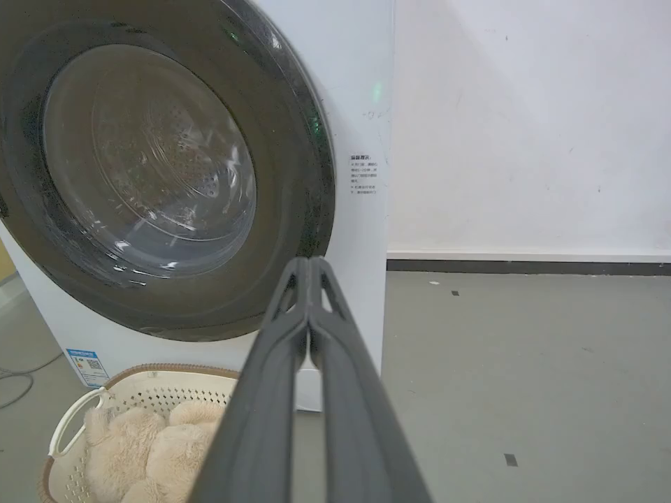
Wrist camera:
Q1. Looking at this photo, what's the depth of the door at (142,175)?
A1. It's about 47.2 cm away.

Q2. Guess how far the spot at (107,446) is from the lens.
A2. The camera is 46.4 cm from the spot at (107,446).

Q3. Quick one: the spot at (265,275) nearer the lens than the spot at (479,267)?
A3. Yes

